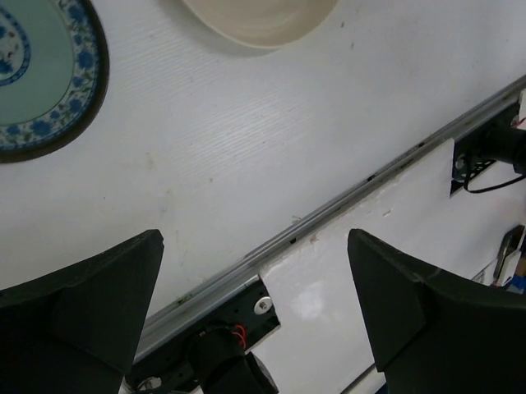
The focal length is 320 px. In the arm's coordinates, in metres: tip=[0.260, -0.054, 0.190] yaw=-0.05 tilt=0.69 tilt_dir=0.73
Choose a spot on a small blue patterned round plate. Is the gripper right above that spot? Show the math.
Small blue patterned round plate: pixel (53, 48)
Where the gripper would land: (158, 149)
Gap right in the image ≈ -0.062 m
Gap up in the image ≈ 0.084 m
Image right, in the arm's axes = (cos(yaw), sin(yaw)) = (cos(-0.05), sin(-0.05)) = (0.999, -0.050)
Image up, in the arm's axes = (-sin(yaw), cos(yaw)) = (0.050, 0.999)
Move = gap right * image right + gap up * image up = -0.062 * (0.999, -0.050) + 0.084 * (0.050, 0.999) = (-0.058, 0.087) m
Goal = tip + move = (0.260, -0.054) + (-0.058, 0.087) = (0.202, 0.033) m
Length of the move = sqrt((-0.058)^2 + 0.087^2) = 0.105 m
Lined up (within 0.02 m)? 0.105 >= 0.02, so no
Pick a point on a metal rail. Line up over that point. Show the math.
Metal rail: pixel (170, 320)
Where the gripper would land: (158, 149)
Gap right in the image ≈ -0.015 m, after correcting for the viewing angle (in raw pixels, the point is right of the landing spot)
Gap up in the image ≈ -0.206 m
Image right, in the arm's axes = (cos(yaw), sin(yaw)) = (cos(-0.05), sin(-0.05)) = (0.999, -0.050)
Image up, in the arm's axes = (-sin(yaw), cos(yaw)) = (0.050, 0.999)
Move = gap right * image right + gap up * image up = -0.015 * (0.999, -0.050) + (-0.206) * (0.050, 0.999) = (-0.025, -0.205) m
Goal = tip + move = (0.260, -0.054) + (-0.025, -0.205) = (0.235, -0.259) m
Length of the move = sqrt((-0.025)^2 + (-0.205)^2) = 0.207 m
Lined up before the move (within 0.02 m)? 0.207 >= 0.02, so no
